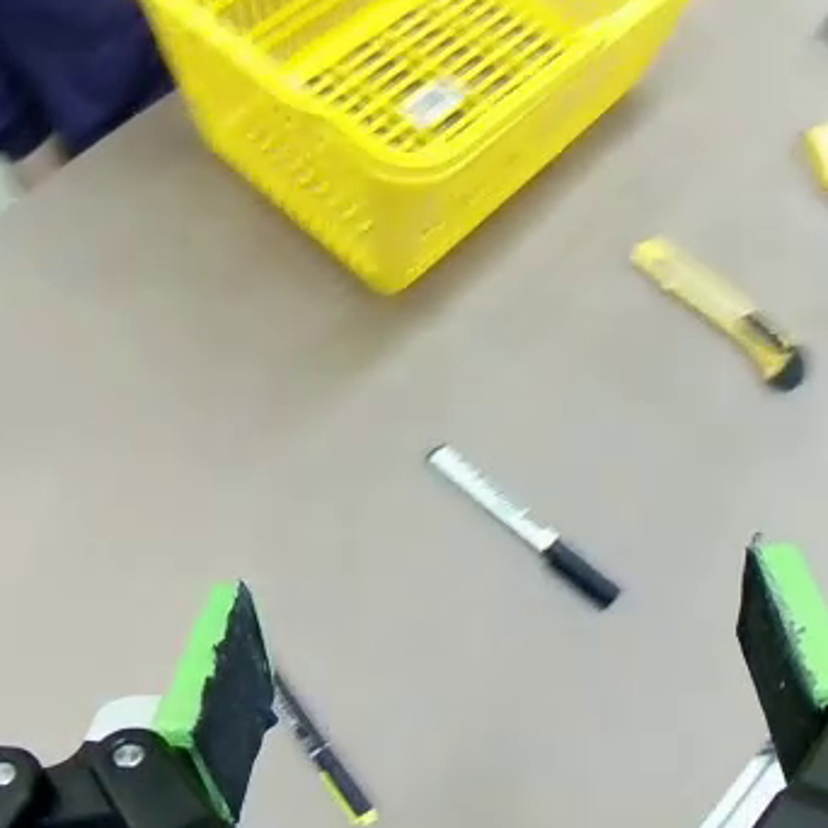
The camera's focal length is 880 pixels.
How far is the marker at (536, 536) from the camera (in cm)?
51.3
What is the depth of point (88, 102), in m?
0.679
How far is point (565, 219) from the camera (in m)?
0.603
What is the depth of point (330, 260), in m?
0.568
